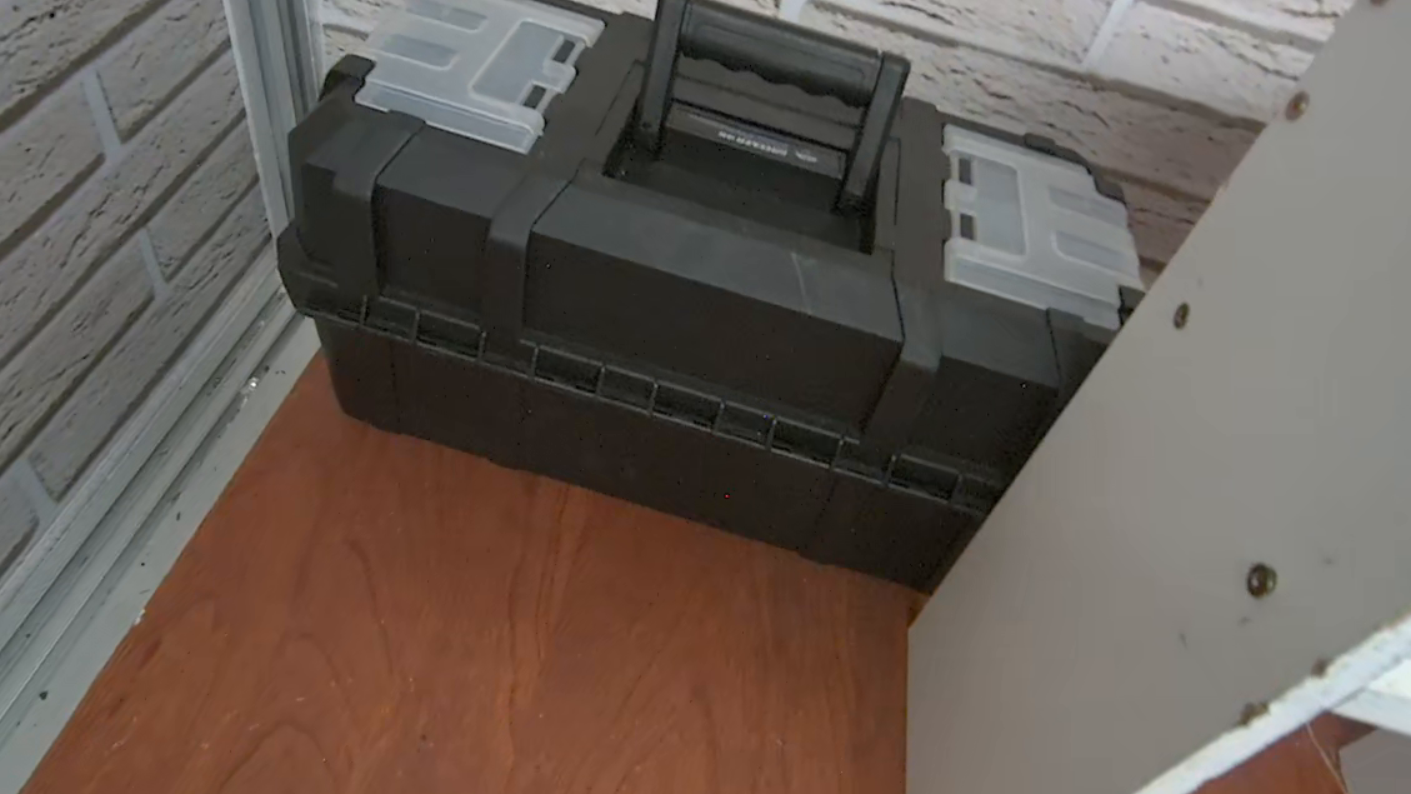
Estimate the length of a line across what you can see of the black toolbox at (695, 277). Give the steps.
True span ≈ 24.0 cm
Edges: (629, 498), (773, 21)
Apparent span = √((773 − 629)² + (498 − 21)²) = 498 px
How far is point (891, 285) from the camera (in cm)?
35.9
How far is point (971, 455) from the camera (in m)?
0.387
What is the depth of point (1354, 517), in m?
0.184
